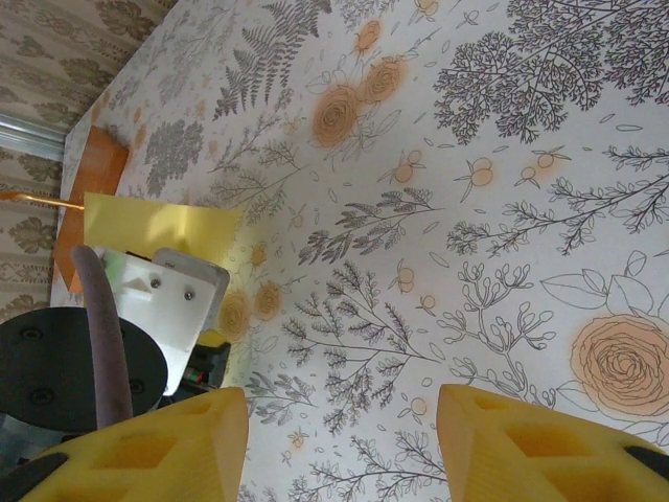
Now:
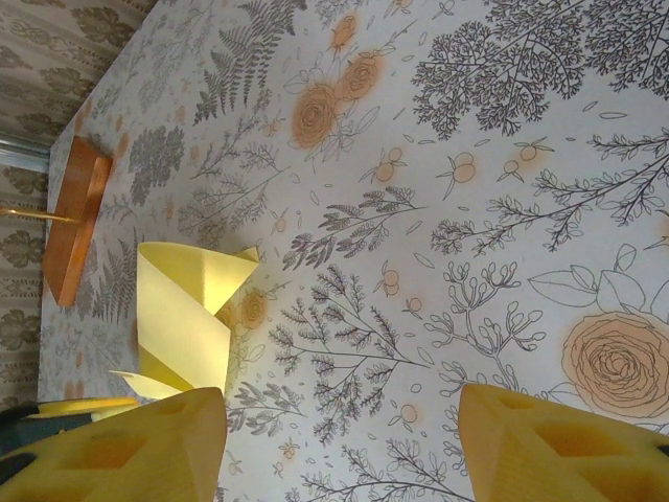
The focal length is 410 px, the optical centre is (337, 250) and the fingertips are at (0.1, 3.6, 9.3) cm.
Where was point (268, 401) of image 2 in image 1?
[279, 391]
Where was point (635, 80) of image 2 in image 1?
[651, 95]
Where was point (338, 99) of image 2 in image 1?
[359, 101]
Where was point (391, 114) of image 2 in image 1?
[412, 118]
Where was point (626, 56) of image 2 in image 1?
[644, 72]
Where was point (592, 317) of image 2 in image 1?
[601, 319]
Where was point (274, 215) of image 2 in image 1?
[291, 211]
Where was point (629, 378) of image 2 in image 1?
[635, 377]
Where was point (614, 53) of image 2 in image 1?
[632, 69]
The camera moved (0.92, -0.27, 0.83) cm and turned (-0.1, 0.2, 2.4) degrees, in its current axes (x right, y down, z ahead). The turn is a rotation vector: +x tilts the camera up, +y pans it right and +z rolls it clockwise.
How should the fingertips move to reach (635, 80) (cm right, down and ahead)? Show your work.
In image 1: (651, 95)
Lens distortion: small
With the camera's turn undone = (651, 95) rotated by (0.1, -0.2, -2.4) degrees = (642, 82)
Shift in x = 642 - 635 = 7 px, too small to triangulate
Depth by eye ≈ 15.7 cm
Right of the camera ≈ 11.6 cm
Down from the camera ≈ -6.6 cm
Offset = (right, down, depth) - fingertips = (11.6, -6.6, 15.7) - (0.1, 3.6, 9.3) = (11.5, -10.2, 6.4) cm
Between the fingers? no
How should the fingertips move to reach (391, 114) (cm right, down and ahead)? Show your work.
In image 1: (412, 118)
Lens distortion: small
With the camera's turn undone = (412, 118) rotated by (0.1, -0.2, -2.4) degrees = (405, 114)
Shift in x = 405 - 391 = 14 px
Pixels from centre = 405 - 337 = 68 px
Depth = (focal length × move right - pixels from centre × move ahead) / shift = (410 × 0.92 - 68 × 0.83) / 14 = (377.2 - 56.44) / 14 = 320.76 / 14 = 22.9 cm
Right of the camera = (x - centre x) × depth / focal length = (391 - 337) × 22.9 / 410 = 3.0 cm
Down from the camera = (y - centre y) × depth / focal length = (114 - 250) × 22.9 / 410 = -7.6 cm
Offset = (right, down, depth) - fingertips = (3.0, -7.6, 22.9) - (0.1, 3.6, 9.3) = (2.9, -11.2, 13.6) cm
Between the fingers? no
